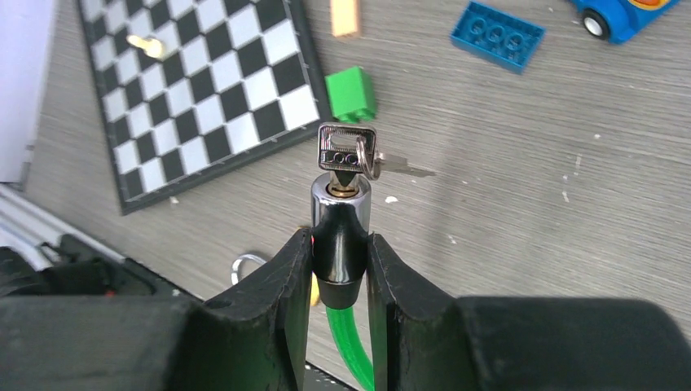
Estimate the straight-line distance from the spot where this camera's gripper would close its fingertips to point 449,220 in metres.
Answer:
0.187

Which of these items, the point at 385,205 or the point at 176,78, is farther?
the point at 176,78

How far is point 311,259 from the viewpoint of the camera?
0.129m

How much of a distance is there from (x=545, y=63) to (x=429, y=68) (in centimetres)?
9.3

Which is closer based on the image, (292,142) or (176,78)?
(292,142)

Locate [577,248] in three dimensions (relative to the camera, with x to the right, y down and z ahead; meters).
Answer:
(0.181, 0.040, 0.275)

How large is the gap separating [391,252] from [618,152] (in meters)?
0.248

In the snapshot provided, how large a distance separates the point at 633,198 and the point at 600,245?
0.137 ft

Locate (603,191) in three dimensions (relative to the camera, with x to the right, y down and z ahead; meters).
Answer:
(0.196, -0.004, 0.268)

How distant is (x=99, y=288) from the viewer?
1.485 feet

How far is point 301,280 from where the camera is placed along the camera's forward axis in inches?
4.00

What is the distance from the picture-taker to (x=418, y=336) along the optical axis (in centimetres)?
5.0

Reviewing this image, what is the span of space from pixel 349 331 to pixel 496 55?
234 mm

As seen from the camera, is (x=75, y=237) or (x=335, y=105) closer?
(x=335, y=105)

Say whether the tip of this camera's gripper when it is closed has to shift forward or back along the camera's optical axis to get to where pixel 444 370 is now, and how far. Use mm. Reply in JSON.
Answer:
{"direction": "back", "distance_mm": 105}

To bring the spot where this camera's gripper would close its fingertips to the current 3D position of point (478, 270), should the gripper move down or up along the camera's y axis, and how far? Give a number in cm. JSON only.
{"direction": "down", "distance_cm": 4.6}

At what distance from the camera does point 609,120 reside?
0.870ft

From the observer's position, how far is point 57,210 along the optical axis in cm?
53.2

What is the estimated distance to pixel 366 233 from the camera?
0.430 feet

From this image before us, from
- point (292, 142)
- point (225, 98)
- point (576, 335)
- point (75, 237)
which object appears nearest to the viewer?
point (576, 335)

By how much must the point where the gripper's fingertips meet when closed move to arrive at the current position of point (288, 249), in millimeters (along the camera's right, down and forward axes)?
(-16, 0, -35)

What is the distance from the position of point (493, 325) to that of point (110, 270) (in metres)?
0.556

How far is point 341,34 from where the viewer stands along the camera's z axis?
0.332 meters

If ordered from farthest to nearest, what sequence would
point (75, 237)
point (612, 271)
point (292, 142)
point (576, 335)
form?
point (75, 237), point (292, 142), point (612, 271), point (576, 335)

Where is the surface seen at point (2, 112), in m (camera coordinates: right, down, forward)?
(-0.569, -0.138, 0.576)

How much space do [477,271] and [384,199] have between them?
4.10 inches

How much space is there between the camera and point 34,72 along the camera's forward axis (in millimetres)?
592
